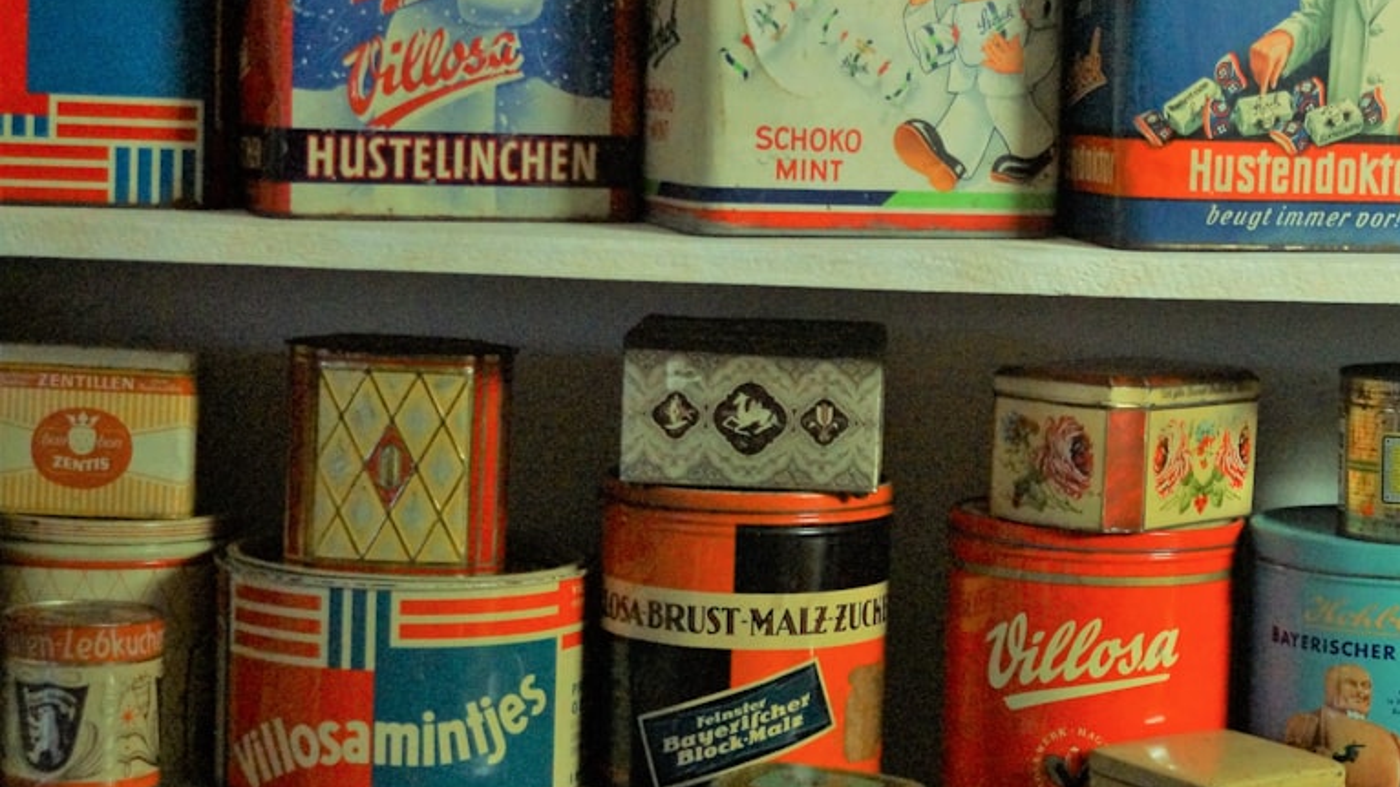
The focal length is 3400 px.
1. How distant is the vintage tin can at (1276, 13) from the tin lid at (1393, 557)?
About 26 cm
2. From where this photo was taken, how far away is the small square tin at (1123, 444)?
About 161 cm
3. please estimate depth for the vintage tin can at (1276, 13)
About 159 cm
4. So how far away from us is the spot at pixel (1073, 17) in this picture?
About 163 cm
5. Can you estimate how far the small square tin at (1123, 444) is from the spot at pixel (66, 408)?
About 51 cm
